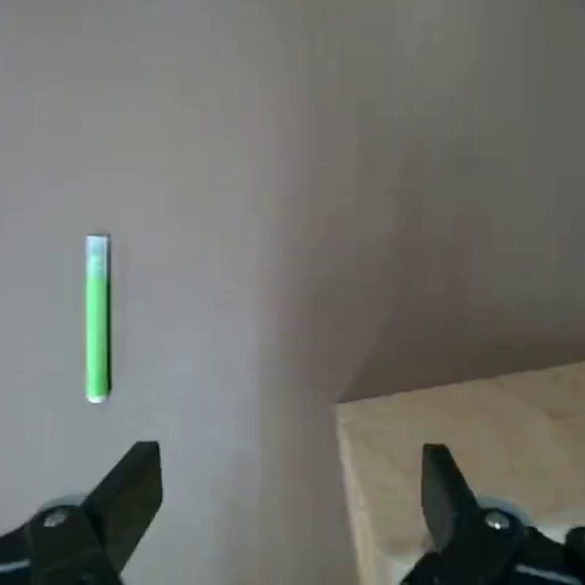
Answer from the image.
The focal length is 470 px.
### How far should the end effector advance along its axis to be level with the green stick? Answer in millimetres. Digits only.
209

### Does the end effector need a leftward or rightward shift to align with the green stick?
left

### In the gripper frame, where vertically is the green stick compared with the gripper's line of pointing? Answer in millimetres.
up 9

